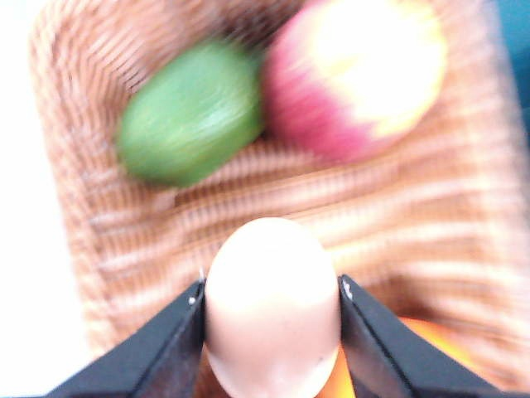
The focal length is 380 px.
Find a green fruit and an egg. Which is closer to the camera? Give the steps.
Green fruit: at (195, 114), depth ≈ 15.7 cm
Egg: at (271, 290), depth ≈ 10.4 cm
Comparison: 10.4 < 15.7
Closer to the camera: egg
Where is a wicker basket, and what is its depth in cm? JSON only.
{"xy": [422, 220], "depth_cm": 20.3}
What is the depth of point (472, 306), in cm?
18.5
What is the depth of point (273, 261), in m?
0.107
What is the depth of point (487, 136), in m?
0.162
